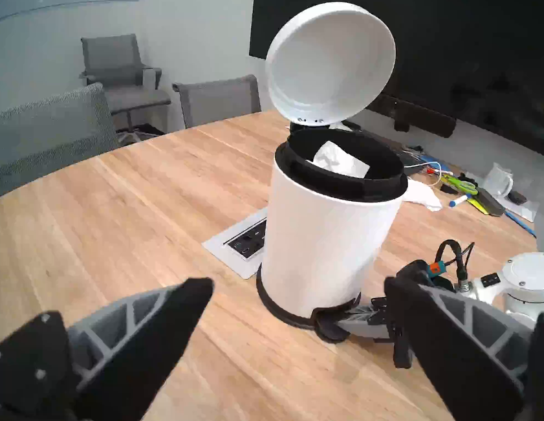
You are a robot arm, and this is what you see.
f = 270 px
Prompt: Could you estimate how much farther the power-socket panel at 240,240 is from the camera than the crumpled white tissue at 339,162?
Response: 183mm

Prompt: Distance of the spot at pixel 531,220 from the lens?
Response: 724mm

Prompt: Can you measure the crumpled white tissue at 339,162 to the white pedal bin at 324,237?
Response: 114mm

Prompt: Work out whether the spot at pixel 232,213 or the white pedal bin at 324,237 is the more distant one.
Response: The spot at pixel 232,213

Prompt: how much further is the spot at pixel 255,186 than the spot at pixel 171,385 from the cam
Response: 391mm

